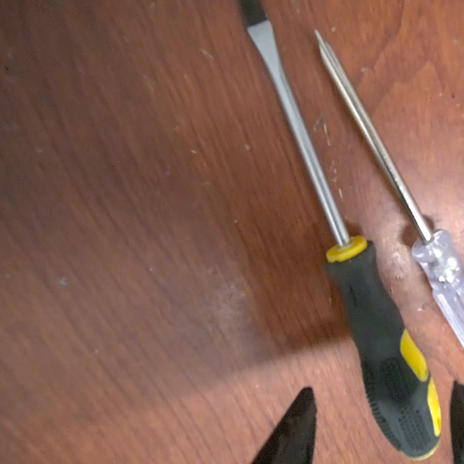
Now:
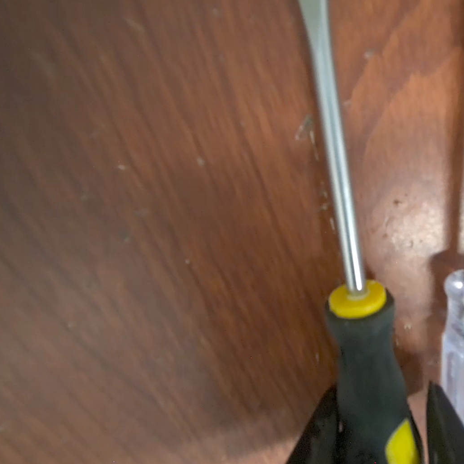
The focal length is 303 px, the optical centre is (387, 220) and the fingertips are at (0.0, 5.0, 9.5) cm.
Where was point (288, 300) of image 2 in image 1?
[308, 253]
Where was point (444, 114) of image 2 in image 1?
[420, 110]
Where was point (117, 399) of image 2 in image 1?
[180, 332]
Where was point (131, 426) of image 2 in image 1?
[190, 354]
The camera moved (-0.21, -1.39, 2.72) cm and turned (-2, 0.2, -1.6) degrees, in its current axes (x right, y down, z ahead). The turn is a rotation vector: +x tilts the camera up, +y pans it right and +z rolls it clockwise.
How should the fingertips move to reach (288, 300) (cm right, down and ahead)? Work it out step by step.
Same point in image 1: (308, 253)
Lens distortion: small
With the camera's turn undone = (308, 253) rotated by (2, -0.2, 1.6) degrees = (306, 240)
Parallax in y = 240 - 300 = -60 px
Pixels from centre = 240 - 220 = 20 px
Depth = (focal length · move down - pixels from centre · move ahead) / parallax = (303 · (-1.39) - 20 · 2.72) / (-60) = (-421.17 - 54.4) / (-60) = -475.57 / (-60) = 7.9 cm
Right of the camera = (x - centre x) · depth / focal length = (288 - 387) · 7.9 / 303 = -2.6 cm
Down from the camera = (y - centre y) · depth / focal length = (300 - 220) · 7.9 / 303 = 2.1 cm
From the fingertips = (right, down, depth) - fingertips = (-2.6, 2.1, 7.9) - (0.0, 5.0, 9.5) = (-2.6, -2.9, -1.6) cm
If I closed now, would that point be between the fingertips? no
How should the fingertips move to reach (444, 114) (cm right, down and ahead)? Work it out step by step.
Same point in image 1: (420, 110)
Lens distortion: small
With the camera's turn undone = (420, 110) rotated by (2, -0.2, 1.6) degrees = (423, 99)
Parallax in x = 423 - 444 = -21 px
Pixels from centre = 423 - 387 = 36 px
Depth = (focal length · move right - pixels from centre · move ahead) / parallax = (303 · (-0.21) - 36 · 2.72) / (-21) = (-63.63 - 97.92) / (-21) = -161.55 / (-21) = 7.7 cm
Right of the camera ≈ 1.5 cm
Down from the camera ≈ -2.5 cm
From the fingertips = (right, down, depth) - fingertips = (1.5, -2.5, 7.7) - (0.0, 5.0, 9.5) = (1.5, -7.5, -1.8) cm
If I closed now, would that point be between the fingertips? no
